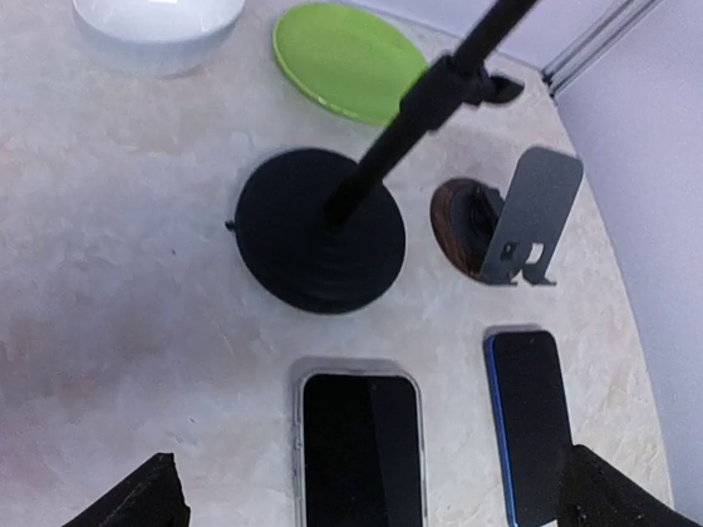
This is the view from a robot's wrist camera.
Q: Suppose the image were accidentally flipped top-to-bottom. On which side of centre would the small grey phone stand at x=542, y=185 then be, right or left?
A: Right
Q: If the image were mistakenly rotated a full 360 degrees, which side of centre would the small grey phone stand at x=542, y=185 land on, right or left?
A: Right
